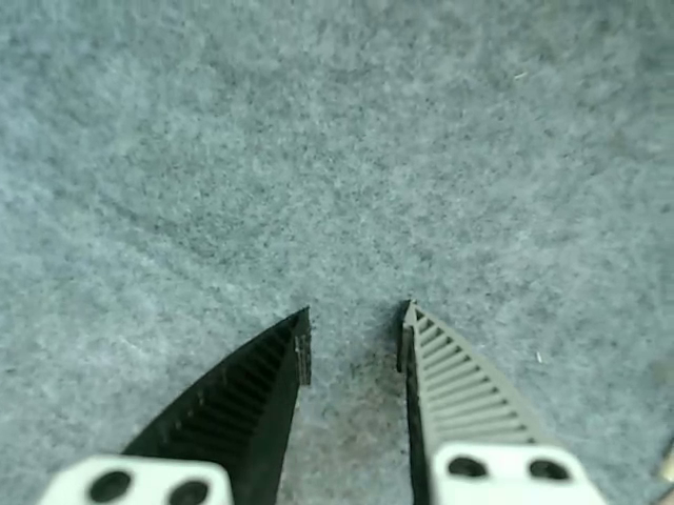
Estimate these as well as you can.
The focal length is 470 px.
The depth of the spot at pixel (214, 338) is 12 centimeters.
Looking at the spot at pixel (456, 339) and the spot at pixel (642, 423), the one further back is the spot at pixel (642, 423).
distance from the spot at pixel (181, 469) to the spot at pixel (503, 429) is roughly 5 centimeters
